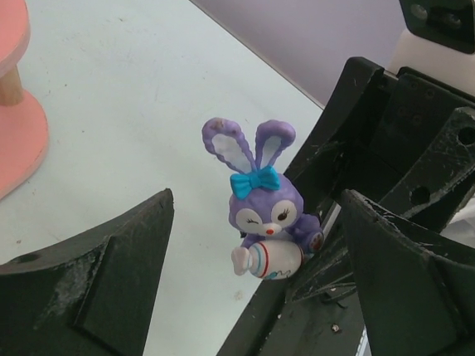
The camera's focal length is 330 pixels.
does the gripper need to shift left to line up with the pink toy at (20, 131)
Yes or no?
Yes.
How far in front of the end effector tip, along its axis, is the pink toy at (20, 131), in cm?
It's 18.6 cm.
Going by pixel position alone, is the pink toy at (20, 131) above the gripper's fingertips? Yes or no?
Yes.
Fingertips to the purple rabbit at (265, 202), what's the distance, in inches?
0.2 in from the fingertips.
